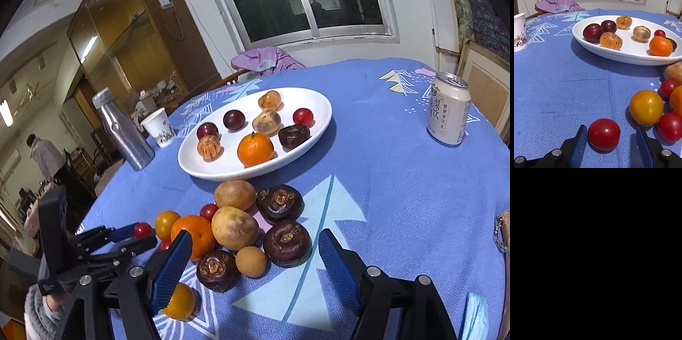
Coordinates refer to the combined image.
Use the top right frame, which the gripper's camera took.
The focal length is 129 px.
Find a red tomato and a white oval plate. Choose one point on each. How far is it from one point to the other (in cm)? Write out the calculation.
Red tomato: pixel (604, 134), depth ≈ 10.5 cm
White oval plate: pixel (634, 57), depth ≈ 17.0 cm
Difference across the image ≈ 9.4 cm
Depth difference = 17.0 - 10.5 = 6.5 cm
Straight-line distance = sqrt(difference across the image^2 + depth difference^2) = sqrt(9.4^2 + 6.5^2) = 11.4 cm
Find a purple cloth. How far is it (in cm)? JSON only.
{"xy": [558, 5], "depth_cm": 78.0}
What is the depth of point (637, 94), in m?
0.133
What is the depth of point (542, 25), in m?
0.340
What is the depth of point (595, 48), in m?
0.178
